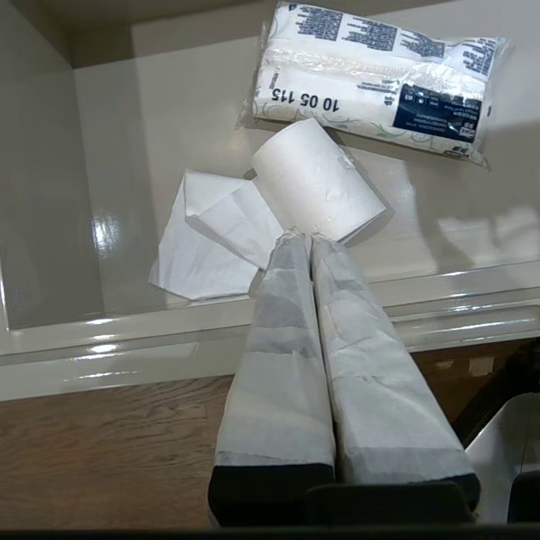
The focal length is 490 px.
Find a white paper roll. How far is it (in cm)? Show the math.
Position in the image: (320, 196)
Opposite edges: (273, 137), (349, 235)
Size in pixels = sqrt((349 - 273)^2 + (235 - 137)^2) = 124 px
Actual size: about 10.1 cm
Depth = focal length * actual size / size in pixels = 490 * 10.1 / 124 = 39.9 cm
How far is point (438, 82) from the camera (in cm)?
39.1
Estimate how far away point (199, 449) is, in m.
0.855
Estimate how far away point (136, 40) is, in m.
0.457
